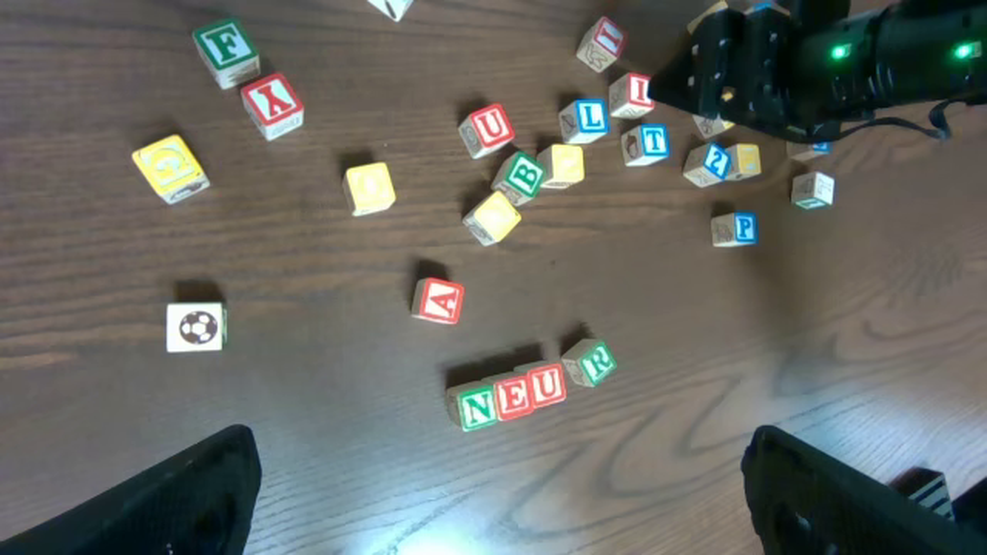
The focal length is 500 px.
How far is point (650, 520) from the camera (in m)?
0.467
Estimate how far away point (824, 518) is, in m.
0.069
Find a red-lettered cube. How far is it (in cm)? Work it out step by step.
Position in the image: (272, 102)
Edge pixels: (251, 116), (297, 94)
Size in pixels = √((297 - 251)² + (116 - 94)²) = 51 px
Physical size ≈ 3.4 cm
Depth = focal length × physical size / size in pixels = 500 × 3.4 / 51 = 33.3 cm
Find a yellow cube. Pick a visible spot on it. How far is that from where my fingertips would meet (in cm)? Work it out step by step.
Where the fingertips would meet: pixel (492, 455), depth ≈ 9.5 cm
Yellow cube: pixel (367, 187), depth ≈ 35.9 cm
Ahead = object depth - fingertip depth = 35.9 - 9.5 = 26.4 cm
Right of the fingertips ≈ -9.2 cm
Down from the fingertips ≈ -9.9 cm
Total distance = √(ahead² + right² + down²) = √(26.4² + (-9.2)² + (-9.9)²) = 29.7 cm
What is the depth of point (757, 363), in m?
0.533
